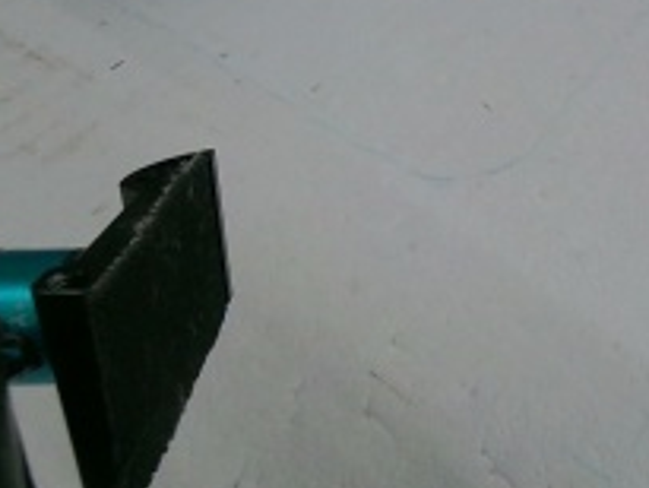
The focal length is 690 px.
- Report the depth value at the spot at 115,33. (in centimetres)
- 26.3 centimetres
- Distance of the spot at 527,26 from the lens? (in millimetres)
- 264 millimetres
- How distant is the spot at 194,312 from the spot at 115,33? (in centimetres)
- 19.3 centimetres
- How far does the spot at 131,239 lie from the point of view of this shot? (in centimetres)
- 8.6 centimetres
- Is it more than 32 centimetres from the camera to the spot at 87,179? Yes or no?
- No
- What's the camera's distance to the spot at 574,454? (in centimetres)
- 16.3 centimetres
